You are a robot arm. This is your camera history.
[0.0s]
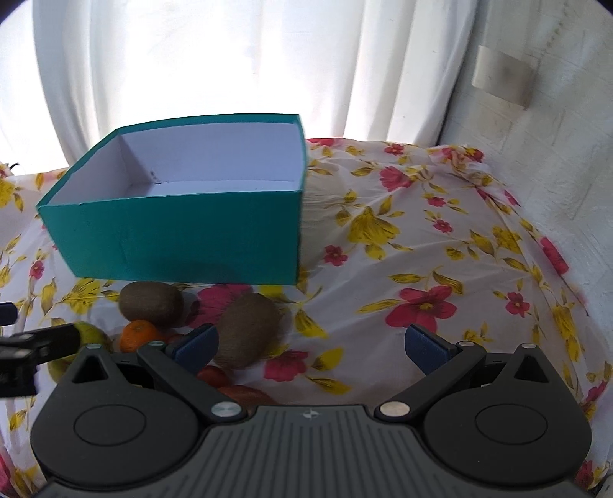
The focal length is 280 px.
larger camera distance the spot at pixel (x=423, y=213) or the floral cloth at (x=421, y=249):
the spot at pixel (x=423, y=213)
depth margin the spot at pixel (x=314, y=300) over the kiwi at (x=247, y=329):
6.3 centimetres
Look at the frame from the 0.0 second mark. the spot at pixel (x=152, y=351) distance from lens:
7.8 centimetres
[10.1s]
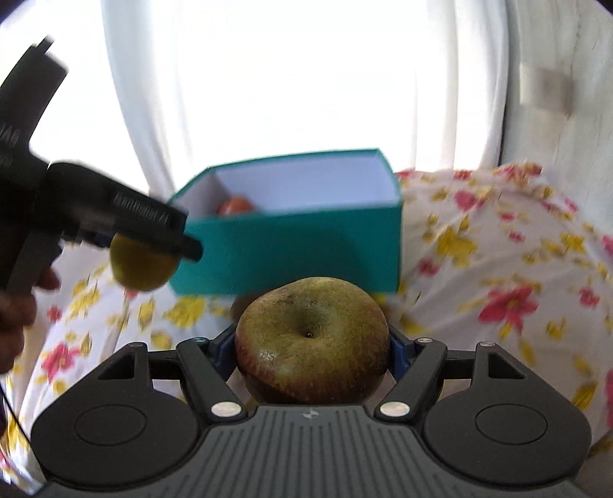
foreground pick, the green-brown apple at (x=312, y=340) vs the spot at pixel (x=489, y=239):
the green-brown apple at (x=312, y=340)
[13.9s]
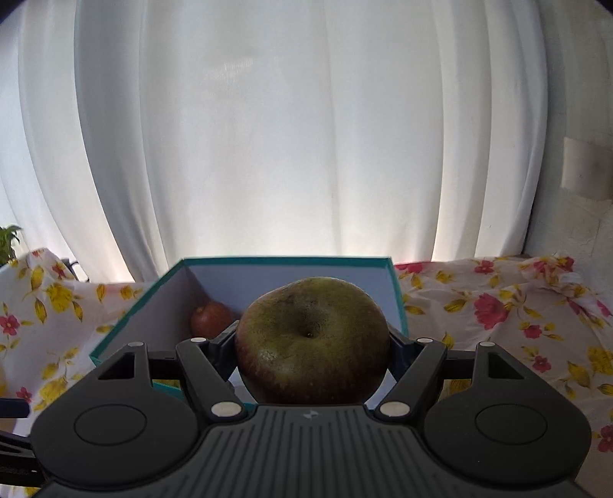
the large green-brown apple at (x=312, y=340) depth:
9.8 centimetres
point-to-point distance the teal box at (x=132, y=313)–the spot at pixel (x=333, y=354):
28.2 centimetres
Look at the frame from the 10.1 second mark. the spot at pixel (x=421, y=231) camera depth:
40.1 centimetres
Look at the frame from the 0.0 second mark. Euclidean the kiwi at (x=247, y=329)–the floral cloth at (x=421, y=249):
23.8 centimetres
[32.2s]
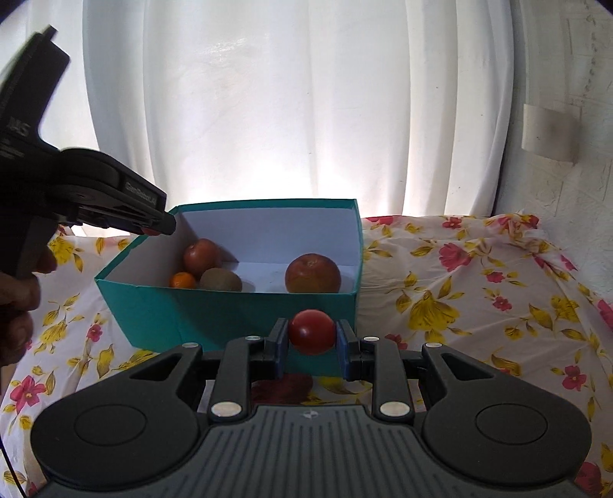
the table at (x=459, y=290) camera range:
36.7 centimetres
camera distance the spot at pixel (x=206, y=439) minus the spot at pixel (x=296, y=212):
-35.9 centimetres
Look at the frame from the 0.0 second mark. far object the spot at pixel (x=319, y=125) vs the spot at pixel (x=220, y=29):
the spot at pixel (x=319, y=125)
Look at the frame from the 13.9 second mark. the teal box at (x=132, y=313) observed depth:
27.7 centimetres
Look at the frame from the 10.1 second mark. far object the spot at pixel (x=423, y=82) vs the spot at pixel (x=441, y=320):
the spot at pixel (x=423, y=82)
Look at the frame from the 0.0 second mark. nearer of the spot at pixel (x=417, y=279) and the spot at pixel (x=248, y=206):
the spot at pixel (x=248, y=206)
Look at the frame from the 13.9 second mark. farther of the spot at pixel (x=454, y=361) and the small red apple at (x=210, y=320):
the small red apple at (x=210, y=320)
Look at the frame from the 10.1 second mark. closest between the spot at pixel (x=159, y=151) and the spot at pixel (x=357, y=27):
the spot at pixel (x=357, y=27)
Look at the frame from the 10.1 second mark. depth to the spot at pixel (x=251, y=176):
45.5 centimetres
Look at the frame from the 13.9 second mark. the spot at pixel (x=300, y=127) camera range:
39.4 centimetres
